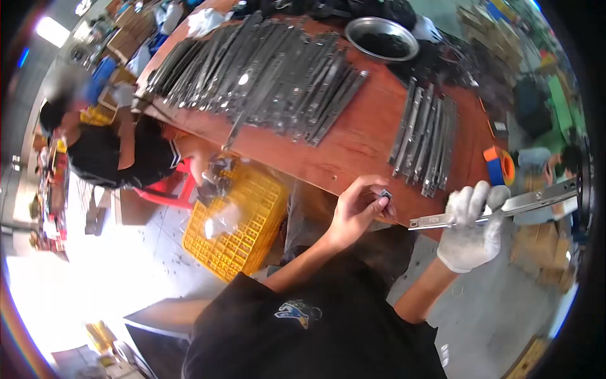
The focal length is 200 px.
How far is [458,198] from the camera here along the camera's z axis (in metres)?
0.169

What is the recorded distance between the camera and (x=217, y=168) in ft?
2.938

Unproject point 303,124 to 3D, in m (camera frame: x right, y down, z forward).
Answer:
(0.019, -0.157, 0.486)

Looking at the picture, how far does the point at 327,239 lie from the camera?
0.321 m

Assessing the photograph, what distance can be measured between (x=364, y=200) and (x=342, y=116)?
0.922 feet

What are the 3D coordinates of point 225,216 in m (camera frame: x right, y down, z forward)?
(-0.330, 0.144, 0.868)

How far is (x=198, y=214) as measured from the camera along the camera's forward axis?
0.928m

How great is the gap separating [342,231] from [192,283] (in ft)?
4.952

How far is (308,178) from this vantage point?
50.2 centimetres

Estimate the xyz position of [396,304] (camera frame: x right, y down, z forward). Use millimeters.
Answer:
(199, 236, 295)

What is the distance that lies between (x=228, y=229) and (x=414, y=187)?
0.795 m

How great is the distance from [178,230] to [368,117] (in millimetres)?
1471

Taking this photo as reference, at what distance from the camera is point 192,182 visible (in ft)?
3.706

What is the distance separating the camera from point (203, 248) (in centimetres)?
92.5

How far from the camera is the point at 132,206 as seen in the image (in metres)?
2.134

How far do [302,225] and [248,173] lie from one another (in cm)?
43.8

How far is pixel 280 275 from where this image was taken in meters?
0.356
